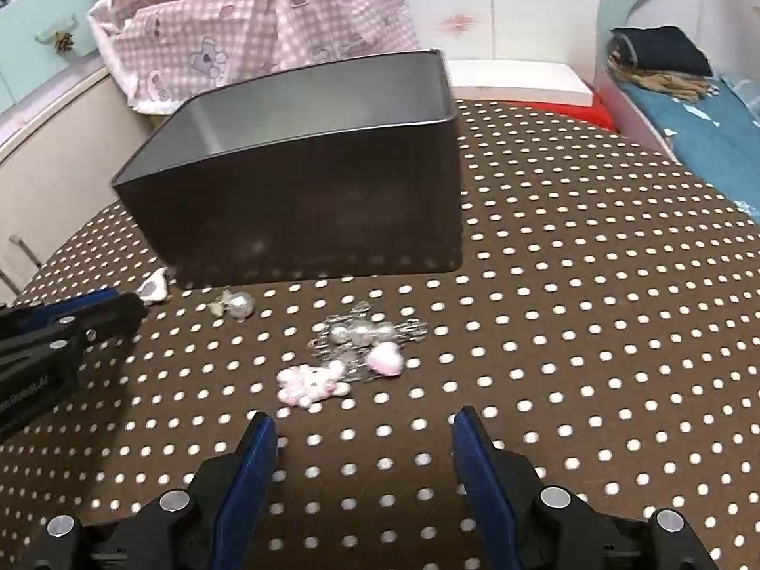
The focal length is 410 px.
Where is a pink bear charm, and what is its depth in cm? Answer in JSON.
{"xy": [303, 386], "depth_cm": 14.0}
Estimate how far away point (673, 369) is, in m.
0.119
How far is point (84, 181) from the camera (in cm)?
67.4
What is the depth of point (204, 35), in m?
0.594
